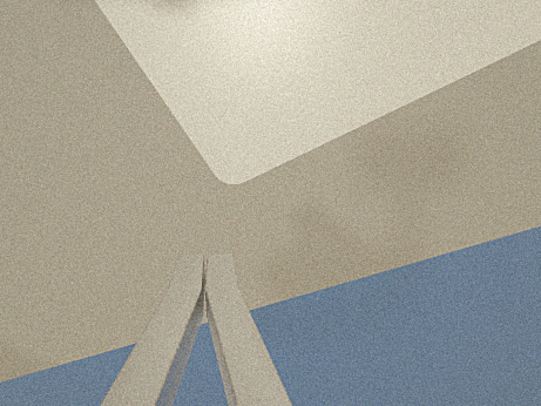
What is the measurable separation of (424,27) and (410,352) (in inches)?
58.79

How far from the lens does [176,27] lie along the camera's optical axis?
31.0cm

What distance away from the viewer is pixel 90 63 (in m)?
0.319

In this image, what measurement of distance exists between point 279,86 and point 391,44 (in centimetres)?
7.7

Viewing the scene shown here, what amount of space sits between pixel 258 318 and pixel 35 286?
1.114 m

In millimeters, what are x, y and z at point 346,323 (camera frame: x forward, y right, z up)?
(1537, 232, -369)

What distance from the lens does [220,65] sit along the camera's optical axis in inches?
12.88

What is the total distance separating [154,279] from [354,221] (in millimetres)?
182

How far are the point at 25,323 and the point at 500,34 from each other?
0.456 m

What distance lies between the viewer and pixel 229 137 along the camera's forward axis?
35.9 cm

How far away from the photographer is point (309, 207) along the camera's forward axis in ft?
1.320

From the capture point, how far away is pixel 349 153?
1.235 feet

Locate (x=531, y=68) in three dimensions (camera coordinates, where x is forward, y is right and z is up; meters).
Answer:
(0.351, 0.178, 0.092)

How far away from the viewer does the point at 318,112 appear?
13.93 inches

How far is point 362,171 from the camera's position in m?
0.387

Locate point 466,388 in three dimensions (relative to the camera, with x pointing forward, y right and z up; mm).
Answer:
(1792, 688, -656)

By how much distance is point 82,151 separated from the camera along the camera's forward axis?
355 mm
